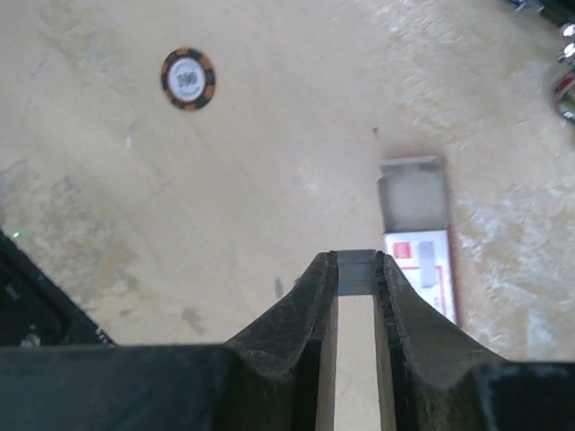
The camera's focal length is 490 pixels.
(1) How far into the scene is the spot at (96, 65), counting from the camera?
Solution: Approx. 35.7 cm
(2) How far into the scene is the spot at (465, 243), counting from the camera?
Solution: Approx. 27.8 cm
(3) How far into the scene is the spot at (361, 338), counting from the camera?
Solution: Approx. 32.1 cm
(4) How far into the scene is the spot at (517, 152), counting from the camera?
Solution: Approx. 25.4 cm
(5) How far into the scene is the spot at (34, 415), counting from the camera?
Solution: Approx. 3.4 cm
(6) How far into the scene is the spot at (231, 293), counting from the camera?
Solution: Approx. 35.6 cm
